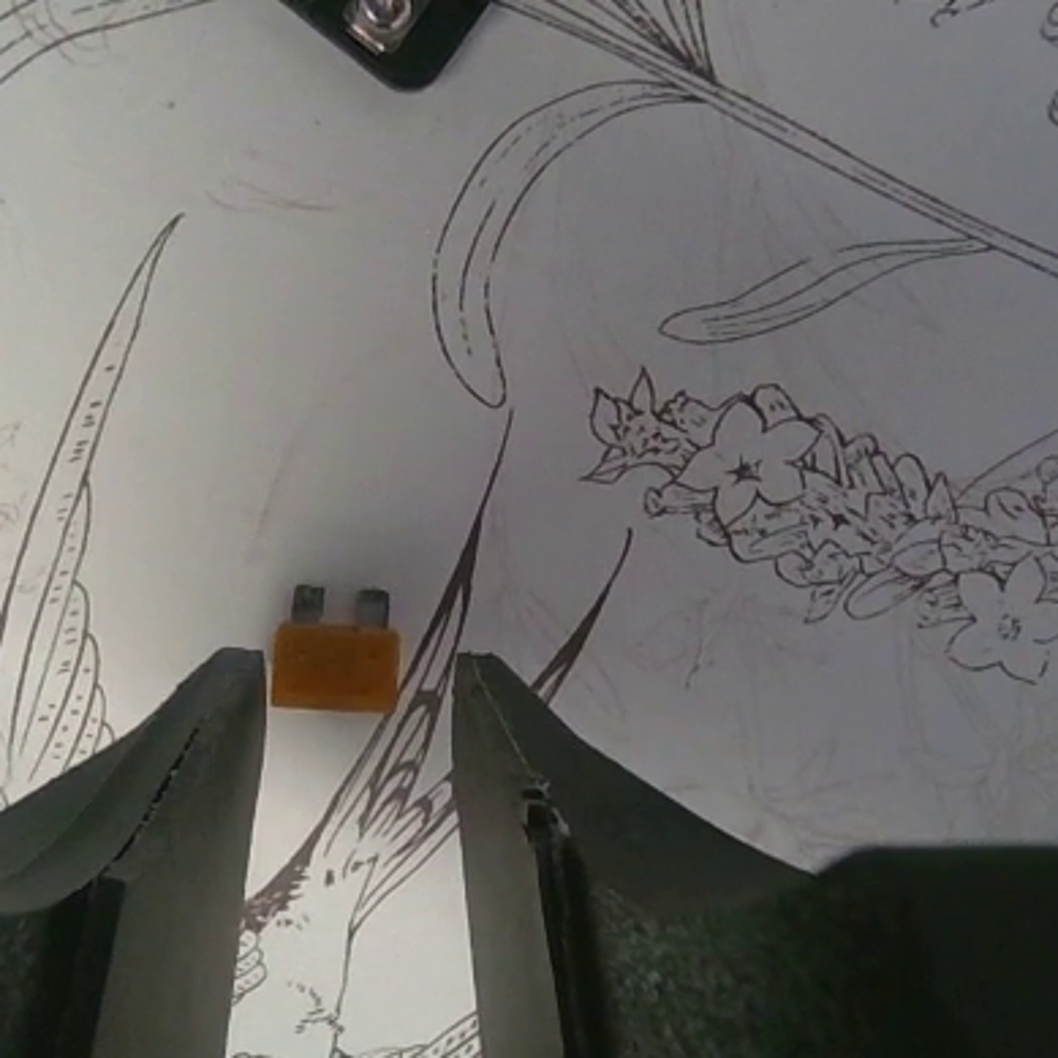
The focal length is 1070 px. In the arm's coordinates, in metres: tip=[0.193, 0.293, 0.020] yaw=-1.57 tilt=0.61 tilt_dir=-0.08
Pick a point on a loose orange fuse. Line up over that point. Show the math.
Loose orange fuse: at (330, 659)
Going straight down, the gripper lands at: (332, 675)
Offset right in the image ≈ 0.000 m
Offset up in the image ≈ 0.002 m
Image right, in the arm's axes = (cos(yaw), sin(yaw)) = (cos(-1.57), sin(-1.57)) = (0.001, -1.000)
Image up, in the arm's axes = (-sin(yaw), cos(yaw)) = (1.000, 0.001)
Move = offset right × image right + offset up × image up = 0.000 × (0.001, -1.000) + 0.002 × (1.000, 0.001) = (0.002, 0.000) m
Target = tip + move = (0.193, 0.293) + (0.002, 0.000) = (0.195, 0.293) m
Distance to move = √(0.002² + 0.000²) = 0.002 m
Already lined up (within 0.02 m)? 0.002 < 0.02, so yes
